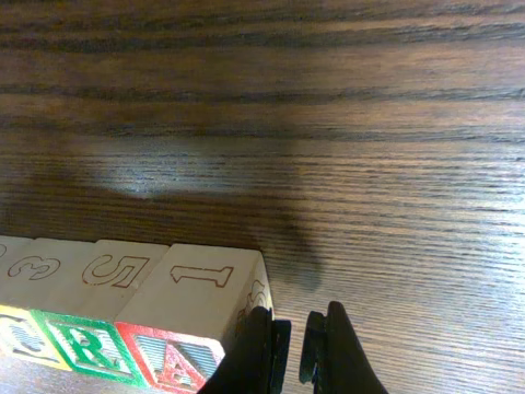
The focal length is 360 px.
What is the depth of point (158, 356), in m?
0.091
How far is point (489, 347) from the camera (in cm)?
9.9
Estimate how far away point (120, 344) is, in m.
0.094
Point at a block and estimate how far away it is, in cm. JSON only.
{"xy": [179, 321], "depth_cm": 8.6}
